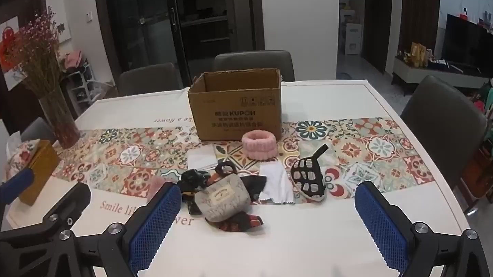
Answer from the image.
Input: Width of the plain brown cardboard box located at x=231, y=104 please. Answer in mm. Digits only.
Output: 224
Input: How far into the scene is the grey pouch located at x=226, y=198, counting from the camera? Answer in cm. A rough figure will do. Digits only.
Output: 37
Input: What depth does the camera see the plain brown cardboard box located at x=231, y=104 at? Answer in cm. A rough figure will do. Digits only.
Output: 49
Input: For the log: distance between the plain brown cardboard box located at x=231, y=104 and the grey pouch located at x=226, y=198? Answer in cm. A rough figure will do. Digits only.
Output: 22
